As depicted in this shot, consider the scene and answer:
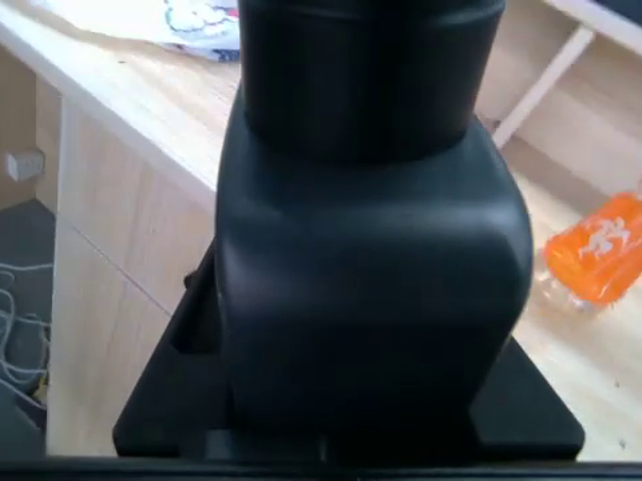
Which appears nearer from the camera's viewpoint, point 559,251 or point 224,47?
point 559,251

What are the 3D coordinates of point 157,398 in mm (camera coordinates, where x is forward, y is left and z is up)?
(71, 27, -26)

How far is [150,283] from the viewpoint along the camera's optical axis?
1.163 ft

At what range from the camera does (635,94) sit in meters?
0.56

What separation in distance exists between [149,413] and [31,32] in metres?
0.39

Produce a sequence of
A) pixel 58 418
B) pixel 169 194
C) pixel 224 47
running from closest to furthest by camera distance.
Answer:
pixel 169 194 → pixel 224 47 → pixel 58 418

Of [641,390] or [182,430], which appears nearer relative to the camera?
[182,430]

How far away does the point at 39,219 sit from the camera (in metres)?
1.34

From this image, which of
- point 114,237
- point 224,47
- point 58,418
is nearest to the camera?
point 114,237

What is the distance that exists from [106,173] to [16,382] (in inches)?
38.88

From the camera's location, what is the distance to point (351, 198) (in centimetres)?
5.3

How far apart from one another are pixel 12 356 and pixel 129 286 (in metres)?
0.95

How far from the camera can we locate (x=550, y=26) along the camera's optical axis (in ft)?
1.87

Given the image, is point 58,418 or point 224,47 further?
point 58,418

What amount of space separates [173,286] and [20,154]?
1.18 metres

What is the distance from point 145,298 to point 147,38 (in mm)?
235

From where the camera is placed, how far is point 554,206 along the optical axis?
0.54 metres

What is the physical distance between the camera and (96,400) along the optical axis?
0.55 meters

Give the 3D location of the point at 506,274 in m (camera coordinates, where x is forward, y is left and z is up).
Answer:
(0.055, -0.022, -0.004)

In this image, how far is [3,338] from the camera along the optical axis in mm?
1073

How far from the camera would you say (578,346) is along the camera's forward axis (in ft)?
1.18

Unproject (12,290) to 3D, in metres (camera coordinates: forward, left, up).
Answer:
(1.165, 0.860, -0.140)
